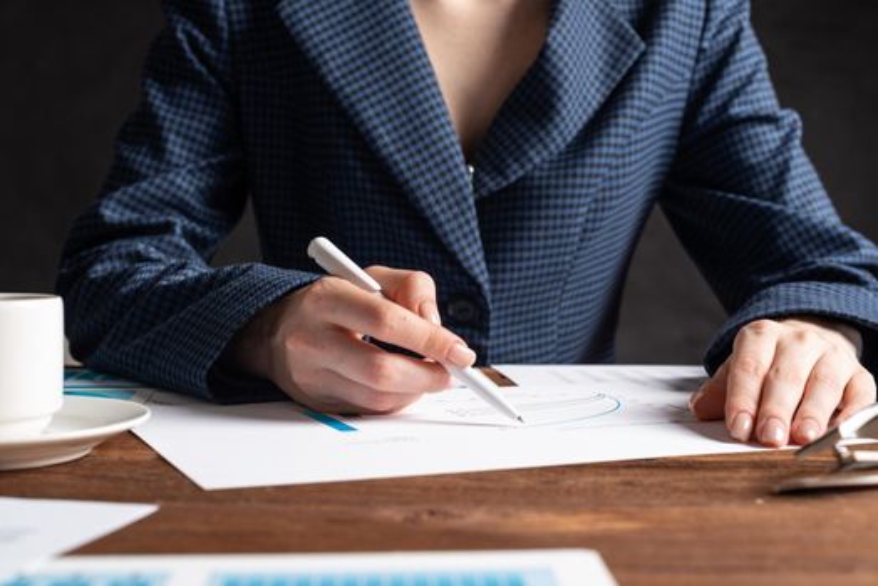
From the image, estimate how long the white pen at x=371, y=285 really is. [centimeters] Roughly is fine. Tell me briefly.
Lengthwise, the white pen at x=371, y=285 comes in at around 14 cm.
